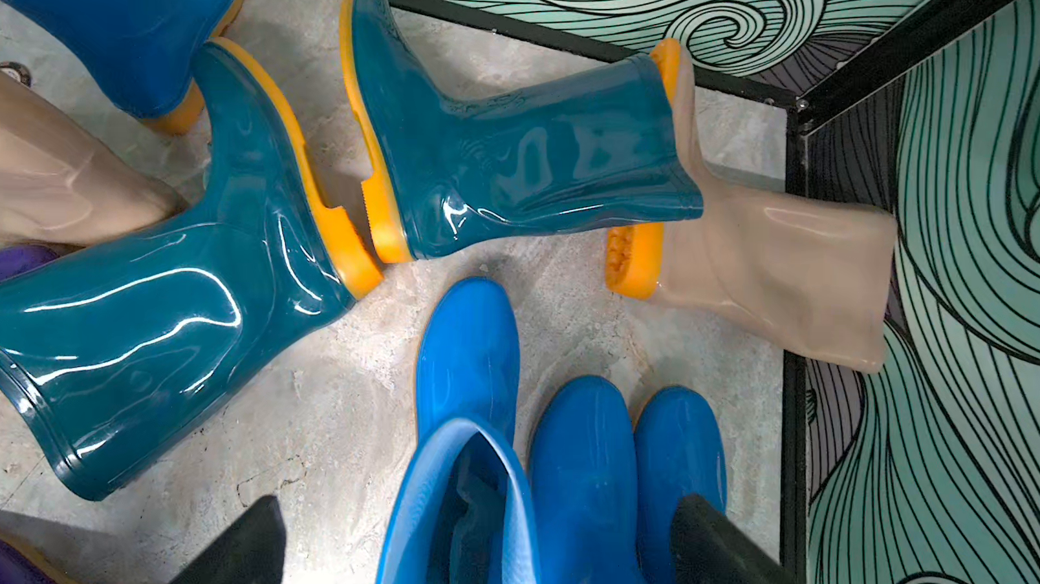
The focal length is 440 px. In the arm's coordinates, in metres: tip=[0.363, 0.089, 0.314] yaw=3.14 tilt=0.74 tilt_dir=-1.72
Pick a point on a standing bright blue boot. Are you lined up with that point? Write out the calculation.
Standing bright blue boot: pixel (469, 360)
Where the gripper would land if lowered vertically: (426, 431)
Offset right in the image: about 0.033 m
Offset up in the image: about 0.055 m
Image right, in the arm's axes = (cos(yaw), sin(yaw)) = (cos(3.14), sin(3.14)) = (-1.000, 0.002)
Image up, in the arm's axes = (-sin(yaw), cos(yaw)) = (-0.002, -1.000)
Move = offset right * image right + offset up * image up = 0.033 * (-1.000, 0.002) + 0.055 * (-0.002, -1.000) = (-0.033, -0.055) m
Goal = tip + move = (0.363, 0.089) + (-0.033, -0.055) = (0.330, 0.034) m
Distance to move = sqrt((-0.033)^2 + (-0.055)^2) = 0.064 m
Lined up (within 0.02 m)? 0.064 >= 0.02, so no
